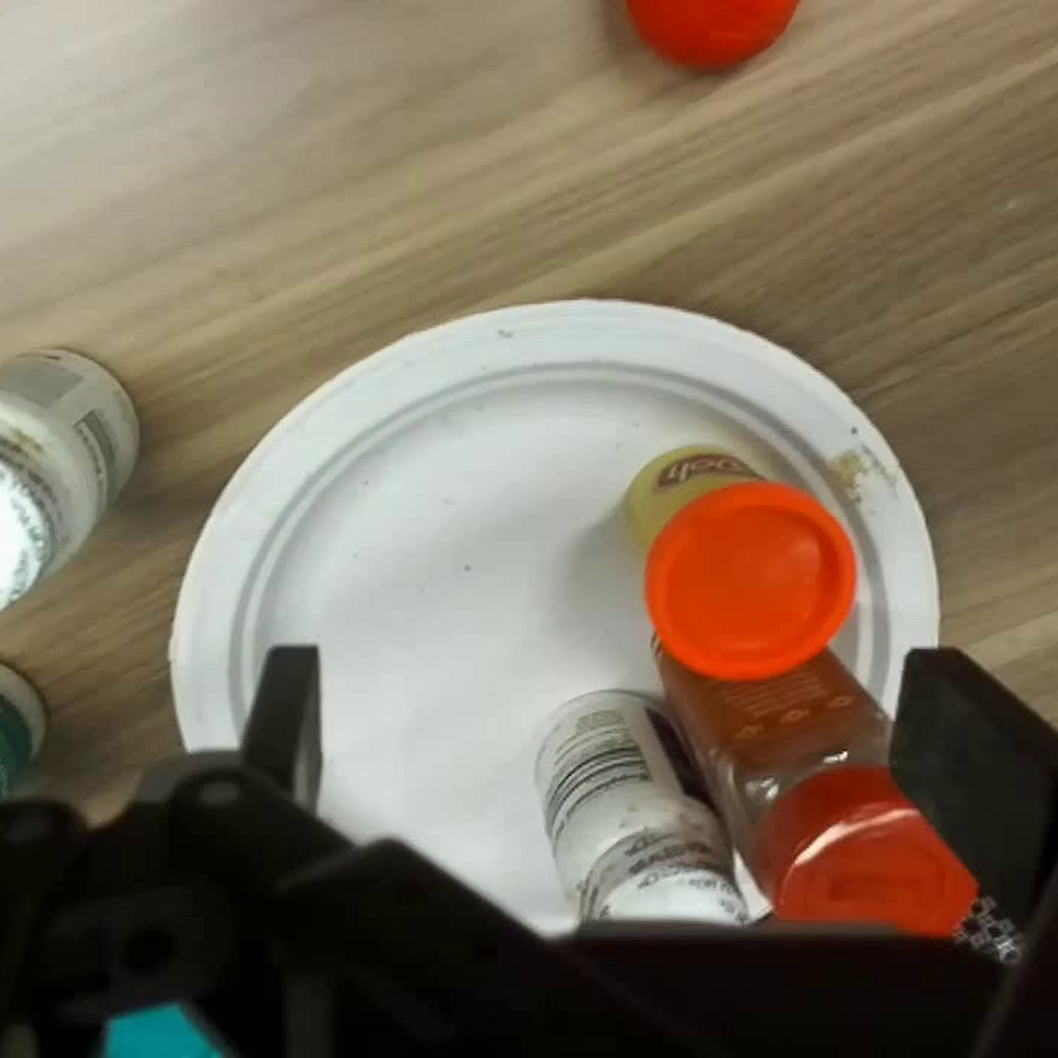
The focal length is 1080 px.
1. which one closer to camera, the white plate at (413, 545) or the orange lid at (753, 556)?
the orange lid
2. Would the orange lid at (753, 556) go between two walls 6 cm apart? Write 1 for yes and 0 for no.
1
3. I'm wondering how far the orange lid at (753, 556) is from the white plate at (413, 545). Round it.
0.10 m
